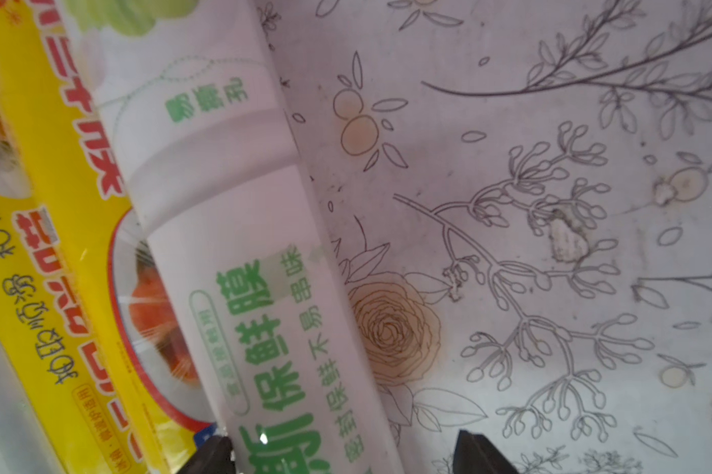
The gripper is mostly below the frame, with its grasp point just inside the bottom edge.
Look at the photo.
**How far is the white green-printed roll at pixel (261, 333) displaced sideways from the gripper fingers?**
left by 0.019 m

